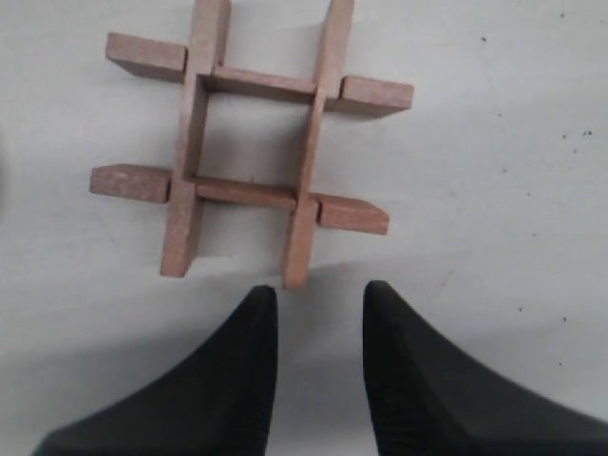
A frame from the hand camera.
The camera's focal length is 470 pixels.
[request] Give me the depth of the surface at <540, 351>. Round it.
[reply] approx. 16 cm
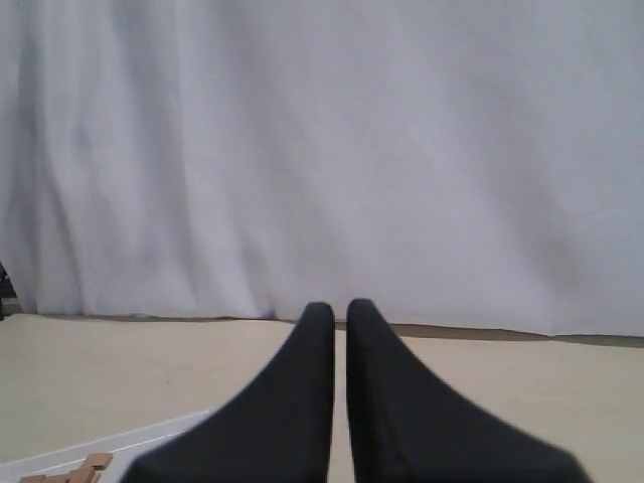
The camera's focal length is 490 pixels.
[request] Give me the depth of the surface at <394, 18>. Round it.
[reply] approx. 60 cm
